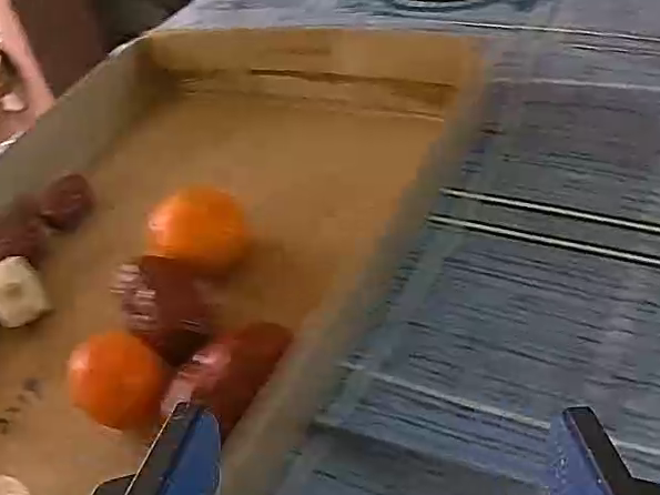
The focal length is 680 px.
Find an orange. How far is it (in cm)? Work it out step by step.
Location: (202, 228)
Edge pixels: (154, 209), (247, 245)
Size in the image = sqrt((247 - 154)^2 + (245 - 209)^2) = 100 px
Physical size: about 3.8 cm
Depth = focal length * physical size / size in the image = 680 * 3.8 / 100 = 25.8 cm
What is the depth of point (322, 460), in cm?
19.3
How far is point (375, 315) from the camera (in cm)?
22.9
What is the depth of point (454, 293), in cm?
23.0
